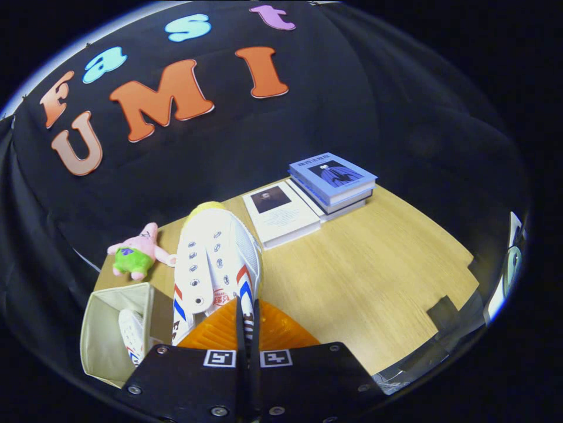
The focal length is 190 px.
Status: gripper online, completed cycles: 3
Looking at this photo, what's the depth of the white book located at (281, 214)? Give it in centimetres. Roughly 53.5 centimetres from the viewpoint.
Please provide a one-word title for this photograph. Tabletop
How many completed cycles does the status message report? The status message reports 3 completed cycles.
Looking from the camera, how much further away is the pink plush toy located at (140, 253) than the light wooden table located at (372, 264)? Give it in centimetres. Something like 5.7 centimetres.
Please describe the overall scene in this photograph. A gripper is positioned over a light wooden table that holds a white shoe, several books, a plush toy and an open box containing another shoe. Behind the table, large colourful letters are attached to a dark backdrop.
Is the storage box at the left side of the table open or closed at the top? The storage box is open at the top.
